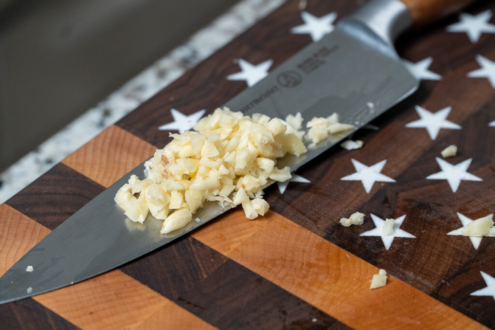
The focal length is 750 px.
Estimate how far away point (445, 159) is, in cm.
30.8
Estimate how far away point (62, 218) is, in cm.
28.7
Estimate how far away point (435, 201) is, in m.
0.293
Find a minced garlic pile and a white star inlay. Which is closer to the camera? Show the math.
Minced garlic pile: at (212, 167), depth ≈ 28.1 cm
White star inlay: at (433, 121), depth ≈ 32.2 cm
Depths: 28.1 < 32.2
Closer: minced garlic pile
